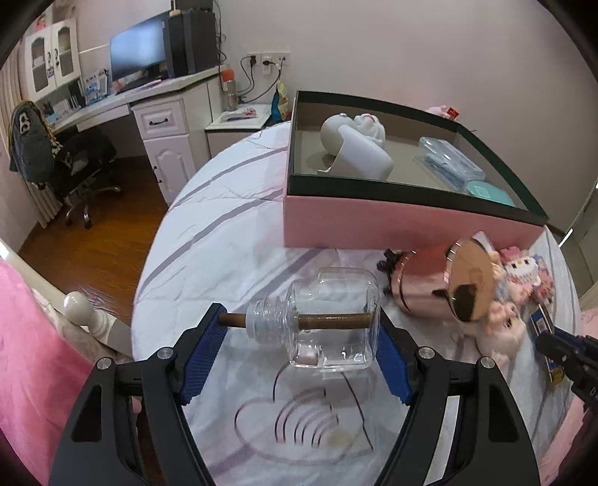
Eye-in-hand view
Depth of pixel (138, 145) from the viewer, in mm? around 1492mm
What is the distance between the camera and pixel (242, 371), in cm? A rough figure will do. around 11cm
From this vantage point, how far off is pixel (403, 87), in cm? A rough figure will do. around 99cm
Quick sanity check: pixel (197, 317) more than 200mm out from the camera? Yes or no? no
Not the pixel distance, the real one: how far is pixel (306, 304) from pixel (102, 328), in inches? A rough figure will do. around 19in
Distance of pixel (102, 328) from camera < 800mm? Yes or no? yes
